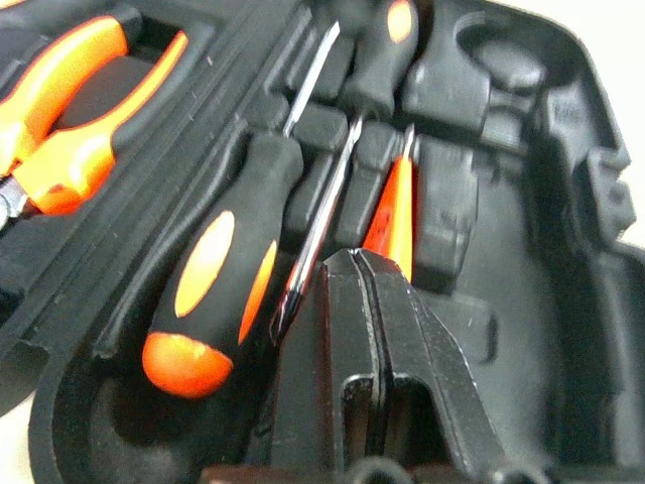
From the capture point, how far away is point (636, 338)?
4.07 inches

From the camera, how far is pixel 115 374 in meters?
0.10

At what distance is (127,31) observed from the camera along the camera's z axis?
15.8cm

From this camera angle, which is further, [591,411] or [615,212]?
[615,212]

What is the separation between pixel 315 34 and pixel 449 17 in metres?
0.06

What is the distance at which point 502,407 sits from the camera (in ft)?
0.36

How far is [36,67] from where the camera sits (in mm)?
128

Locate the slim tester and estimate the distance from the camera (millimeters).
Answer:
(392, 207), 119 millimeters

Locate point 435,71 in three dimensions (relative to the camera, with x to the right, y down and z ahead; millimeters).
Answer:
(47, -72, 162)

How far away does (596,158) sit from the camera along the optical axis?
137 mm

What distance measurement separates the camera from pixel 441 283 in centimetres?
12.1

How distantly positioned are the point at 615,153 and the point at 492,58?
0.07 m

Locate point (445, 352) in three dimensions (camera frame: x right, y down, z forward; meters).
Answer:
(0.020, 0.017, 0.063)

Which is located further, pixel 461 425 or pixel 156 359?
pixel 156 359

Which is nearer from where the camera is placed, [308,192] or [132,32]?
[308,192]

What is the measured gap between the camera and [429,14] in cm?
18.7

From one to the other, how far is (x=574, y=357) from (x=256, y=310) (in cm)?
9.2
